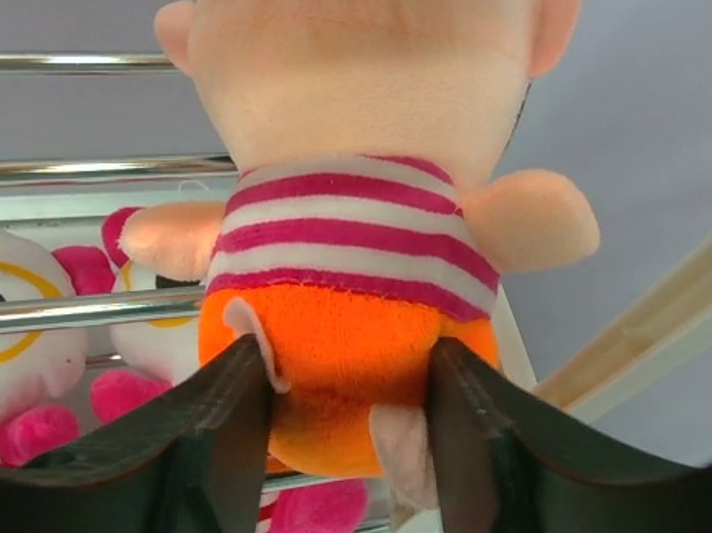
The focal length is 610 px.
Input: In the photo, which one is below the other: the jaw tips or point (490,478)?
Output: point (490,478)
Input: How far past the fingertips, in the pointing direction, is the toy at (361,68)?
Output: 4.1 cm
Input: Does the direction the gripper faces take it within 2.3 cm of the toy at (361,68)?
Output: no
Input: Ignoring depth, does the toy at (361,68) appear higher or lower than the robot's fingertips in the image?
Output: higher
